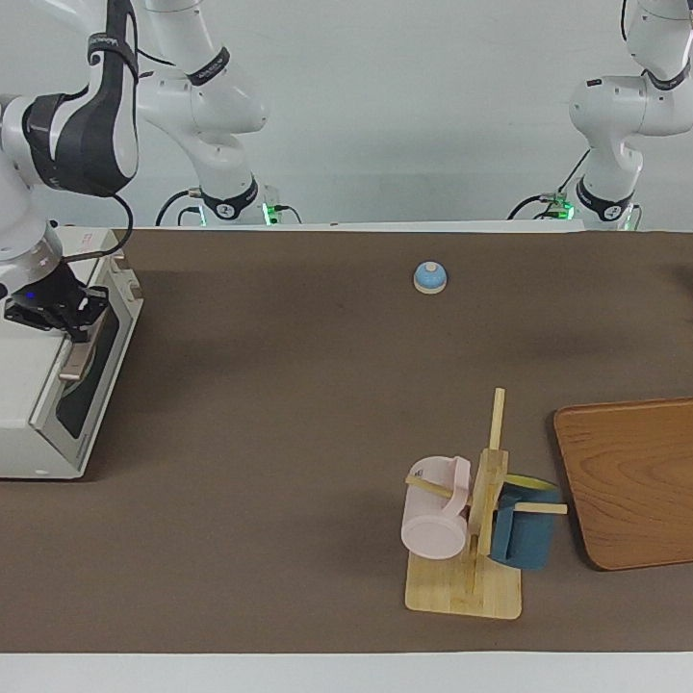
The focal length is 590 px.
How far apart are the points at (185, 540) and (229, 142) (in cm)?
77.4
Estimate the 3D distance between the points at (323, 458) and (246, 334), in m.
0.295
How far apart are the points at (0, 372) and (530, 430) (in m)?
0.774
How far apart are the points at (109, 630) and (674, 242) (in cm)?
121.0
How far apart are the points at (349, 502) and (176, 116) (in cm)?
77.6
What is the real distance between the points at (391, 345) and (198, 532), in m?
0.440
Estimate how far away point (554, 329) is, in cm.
110.3
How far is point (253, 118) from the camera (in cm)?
111.3
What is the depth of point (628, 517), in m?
0.890
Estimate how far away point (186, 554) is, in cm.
85.3
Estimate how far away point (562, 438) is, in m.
0.961
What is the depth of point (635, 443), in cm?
96.1
